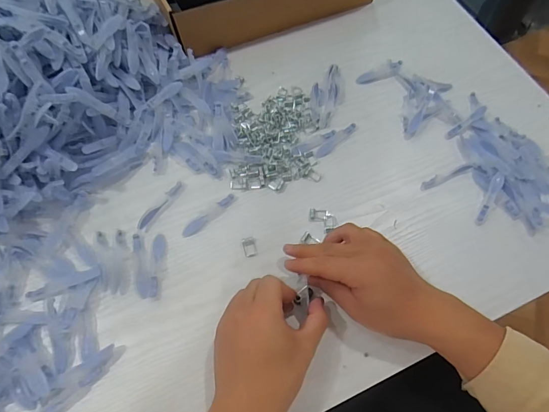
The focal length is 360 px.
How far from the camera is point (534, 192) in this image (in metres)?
0.436

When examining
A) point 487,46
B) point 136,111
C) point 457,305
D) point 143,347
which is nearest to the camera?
point 457,305

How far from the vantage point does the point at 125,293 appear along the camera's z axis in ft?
1.400

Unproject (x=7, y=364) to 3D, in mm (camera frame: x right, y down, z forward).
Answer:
(-260, 156, 384)

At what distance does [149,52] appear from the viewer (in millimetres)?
536

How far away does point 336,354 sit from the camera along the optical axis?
384 millimetres

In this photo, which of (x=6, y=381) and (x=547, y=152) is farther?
(x=547, y=152)

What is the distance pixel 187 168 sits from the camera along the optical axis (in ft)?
1.625

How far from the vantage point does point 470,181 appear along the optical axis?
46.1 centimetres

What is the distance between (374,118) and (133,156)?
0.336m

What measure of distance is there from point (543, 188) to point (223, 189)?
420 mm

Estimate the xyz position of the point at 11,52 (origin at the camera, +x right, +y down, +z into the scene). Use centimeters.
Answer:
(-29.9, -17.6, 44.6)

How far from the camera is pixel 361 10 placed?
2.037ft

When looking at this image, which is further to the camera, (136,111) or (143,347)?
(136,111)

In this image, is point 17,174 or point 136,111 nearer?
point 17,174

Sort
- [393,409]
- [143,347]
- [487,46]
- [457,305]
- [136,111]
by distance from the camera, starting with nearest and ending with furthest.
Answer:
[457,305]
[143,347]
[393,409]
[136,111]
[487,46]

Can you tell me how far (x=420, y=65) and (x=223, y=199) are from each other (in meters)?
0.386

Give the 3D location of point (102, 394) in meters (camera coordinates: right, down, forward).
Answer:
(-0.169, 0.187, 0.379)

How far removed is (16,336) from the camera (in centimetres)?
40.2

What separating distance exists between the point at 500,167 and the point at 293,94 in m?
0.308

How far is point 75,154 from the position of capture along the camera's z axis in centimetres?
48.7

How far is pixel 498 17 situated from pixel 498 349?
1.402m

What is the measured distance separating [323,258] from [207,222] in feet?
0.539
